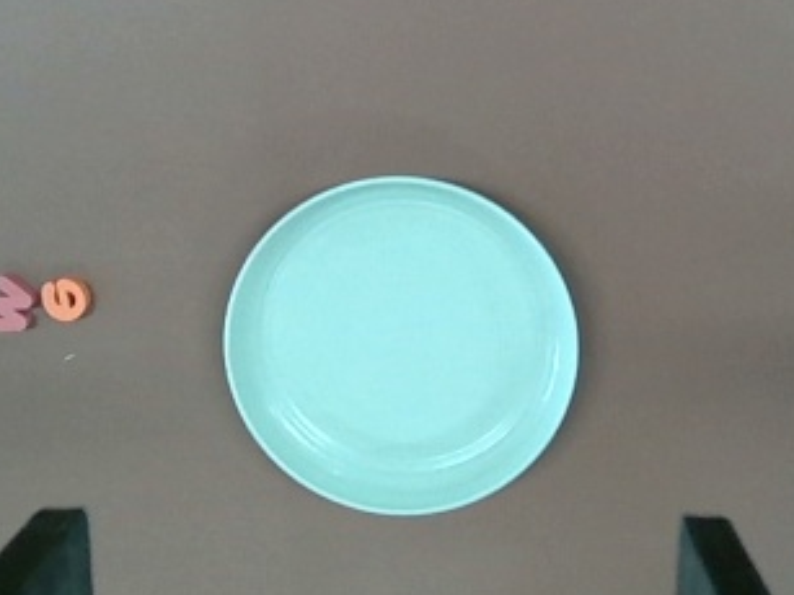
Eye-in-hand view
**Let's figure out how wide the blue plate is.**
The physical width of the blue plate comes out to 19.8 cm.

